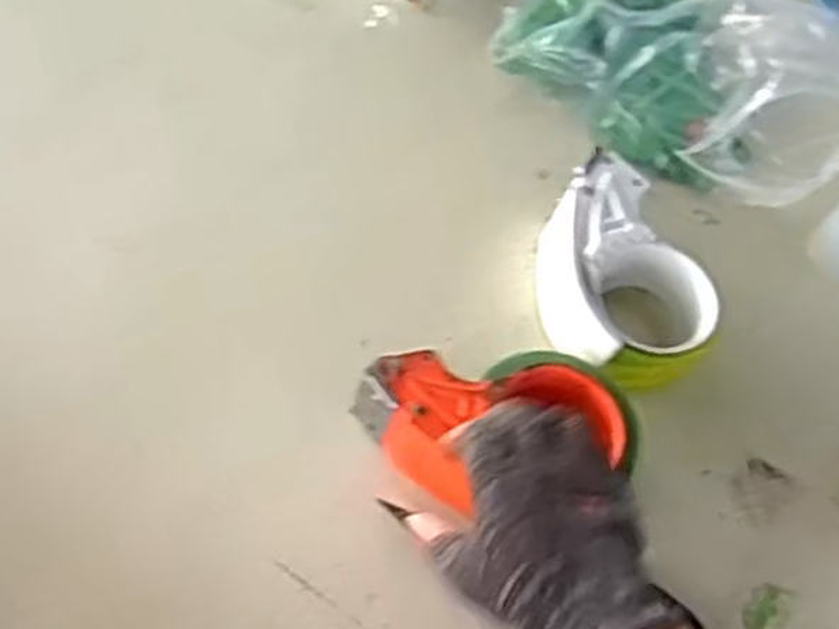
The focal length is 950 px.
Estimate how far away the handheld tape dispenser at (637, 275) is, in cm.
64.2
